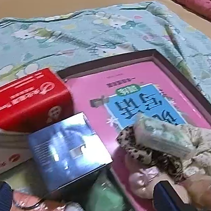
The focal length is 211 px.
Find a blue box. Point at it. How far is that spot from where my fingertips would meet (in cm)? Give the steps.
Where the fingertips would meet: pixel (83, 181), depth ~ 13.1 cm
Blue box: pixel (67, 151), depth ~ 22.3 cm
Ahead = object depth - fingertip depth = 22.3 - 13.1 = 9.2 cm
Right of the fingertips ~ -1.7 cm
Down from the fingertips ~ -0.8 cm
Distance = sqrt(ahead**2 + right**2 + down**2) = sqrt(9.2**2 + (-1.7)**2 + (-0.8)**2) = 9.4 cm
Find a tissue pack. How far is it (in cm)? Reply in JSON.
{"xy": [165, 136], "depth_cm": 22.9}
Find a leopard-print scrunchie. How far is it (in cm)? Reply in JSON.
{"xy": [154, 158], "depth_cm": 24.4}
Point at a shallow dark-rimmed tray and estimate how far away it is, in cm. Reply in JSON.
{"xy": [158, 56], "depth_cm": 39.8}
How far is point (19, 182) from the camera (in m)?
0.26
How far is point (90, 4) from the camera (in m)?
0.58
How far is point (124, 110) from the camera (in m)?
0.33
